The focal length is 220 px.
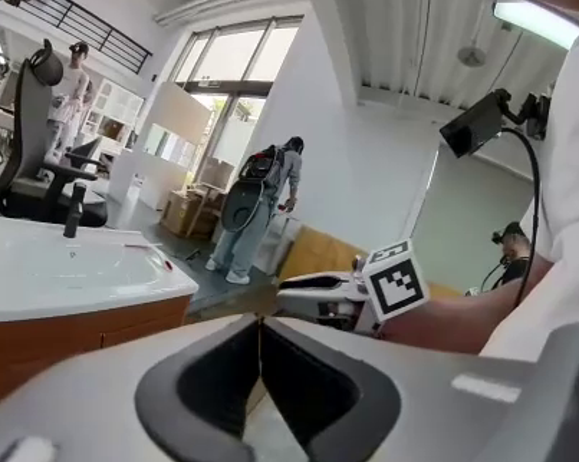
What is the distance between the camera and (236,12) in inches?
133.78

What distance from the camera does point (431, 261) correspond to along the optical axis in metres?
2.387

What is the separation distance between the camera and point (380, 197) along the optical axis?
2.473 meters

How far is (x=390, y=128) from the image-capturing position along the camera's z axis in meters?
2.430

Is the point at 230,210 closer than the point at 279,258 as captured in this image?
Yes

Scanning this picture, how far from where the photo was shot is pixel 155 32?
400.1 centimetres

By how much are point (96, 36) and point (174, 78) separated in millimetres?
2442

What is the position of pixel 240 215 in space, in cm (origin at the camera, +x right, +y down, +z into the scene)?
(-42.3, -13.0, 184.0)

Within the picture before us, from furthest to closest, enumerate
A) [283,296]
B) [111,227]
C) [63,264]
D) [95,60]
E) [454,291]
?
1. [95,60]
2. [454,291]
3. [111,227]
4. [63,264]
5. [283,296]

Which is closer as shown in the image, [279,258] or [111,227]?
[111,227]

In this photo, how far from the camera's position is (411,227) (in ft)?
7.731

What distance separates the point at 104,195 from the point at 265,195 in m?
2.645

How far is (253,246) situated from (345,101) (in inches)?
85.83

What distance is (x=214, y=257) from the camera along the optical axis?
6.551ft

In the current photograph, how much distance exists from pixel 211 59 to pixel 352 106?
12.351 feet

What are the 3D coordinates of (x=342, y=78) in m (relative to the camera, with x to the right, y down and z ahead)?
(0.635, -1.676, 2.072)

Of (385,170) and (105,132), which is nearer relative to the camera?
(385,170)

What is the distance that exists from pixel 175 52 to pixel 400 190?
241.88 inches

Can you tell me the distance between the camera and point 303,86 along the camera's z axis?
279.8cm

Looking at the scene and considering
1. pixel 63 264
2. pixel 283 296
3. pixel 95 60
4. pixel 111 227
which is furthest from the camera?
pixel 95 60

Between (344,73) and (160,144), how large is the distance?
3013 millimetres

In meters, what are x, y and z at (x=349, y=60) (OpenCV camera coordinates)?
(0.647, -1.658, 1.772)

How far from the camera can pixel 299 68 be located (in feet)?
9.274
